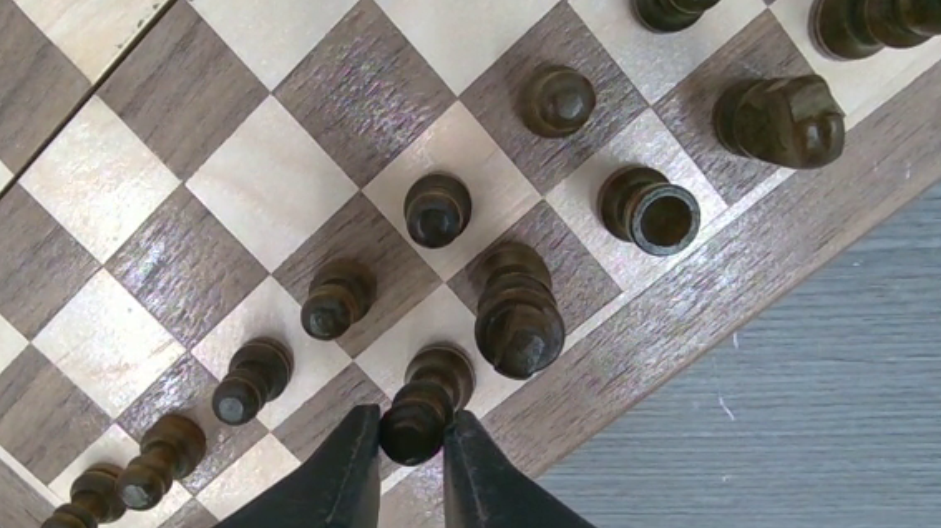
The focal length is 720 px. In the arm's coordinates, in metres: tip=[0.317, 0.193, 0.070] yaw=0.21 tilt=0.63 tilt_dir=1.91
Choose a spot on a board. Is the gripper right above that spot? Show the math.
Board: at (316, 83)
Spot straight below the gripper: (408, 424)
Gap right in the picture ~ -0.024 m
Gap up in the picture ~ 0.070 m
Picture right, in the arm's axes = (cos(yaw), sin(yaw)) = (cos(0.21), sin(0.21)) = (0.978, 0.208)
Picture up, in the arm's axes = (-sin(yaw), cos(yaw)) = (-0.208, 0.978)
Move = gap right * picture right + gap up * picture up = -0.024 * (0.978, 0.208) + 0.070 * (-0.208, 0.978) = (-0.038, 0.063) m
Target = tip + move = (0.317, 0.193) + (-0.038, 0.063) = (0.279, 0.256) m
Length of the move = sqrt((-0.038)**2 + 0.063**2) = 0.074 m
Lined up (within 0.02 m)? 0.074 >= 0.02, so no
